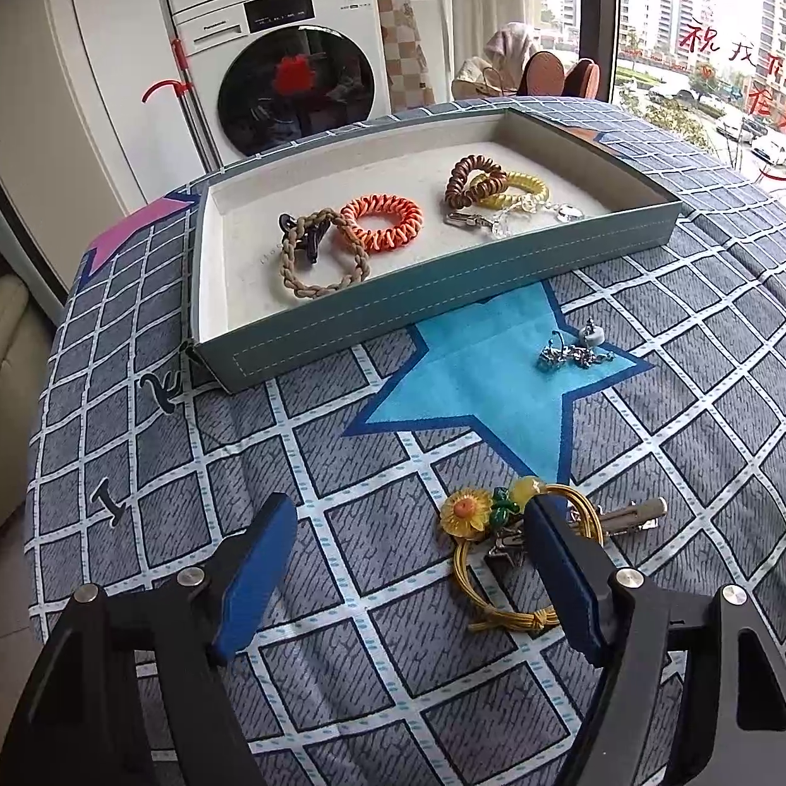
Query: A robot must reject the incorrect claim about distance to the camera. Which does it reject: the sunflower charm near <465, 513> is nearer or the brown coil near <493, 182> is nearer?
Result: The brown coil is nearer.
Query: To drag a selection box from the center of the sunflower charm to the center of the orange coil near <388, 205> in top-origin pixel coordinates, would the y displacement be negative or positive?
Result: Negative.
